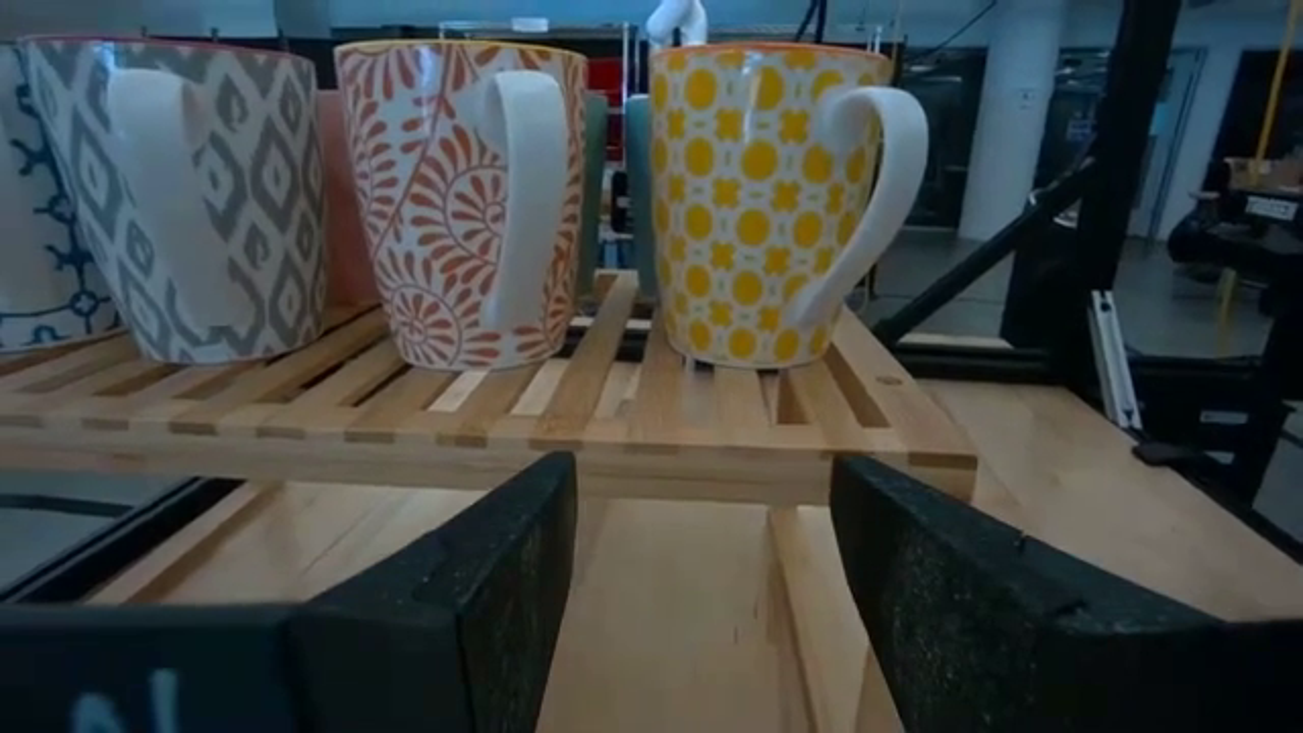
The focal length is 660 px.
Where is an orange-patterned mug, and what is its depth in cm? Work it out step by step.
Position in the image: (459, 194)
Endpoints: (460, 41), (460, 369)
Apparent size = 369 - 41 = 328 px
True size: about 10.4 cm
Distance = focal length * true size / apparent size = 660 * 10.4 / 328 = 20.9 cm
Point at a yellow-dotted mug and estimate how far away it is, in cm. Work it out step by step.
Position in the image: (764, 194)
Endpoints: (788, 43), (788, 367)
Apparent size = 367 - 43 = 324 px
True size: about 10.5 cm
Distance = focal length * true size / apparent size = 660 * 10.5 / 324 = 21.4 cm
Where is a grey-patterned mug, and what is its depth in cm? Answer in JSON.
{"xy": [194, 186], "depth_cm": 20.2}
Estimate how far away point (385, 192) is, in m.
0.209
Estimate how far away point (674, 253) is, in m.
0.240
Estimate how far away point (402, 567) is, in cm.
6.8
